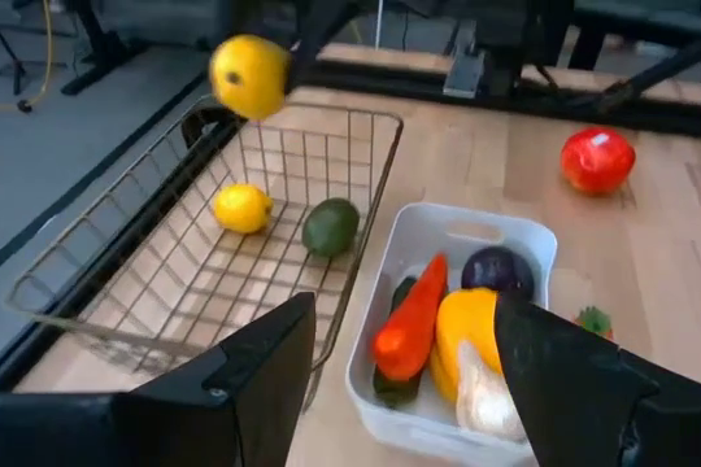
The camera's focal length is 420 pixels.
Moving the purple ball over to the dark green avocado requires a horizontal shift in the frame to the left.
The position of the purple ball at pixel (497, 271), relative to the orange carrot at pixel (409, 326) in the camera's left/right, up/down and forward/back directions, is 8 centimeters right, 3 centimeters up and 5 centimeters forward.
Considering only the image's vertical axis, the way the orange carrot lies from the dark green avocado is down.
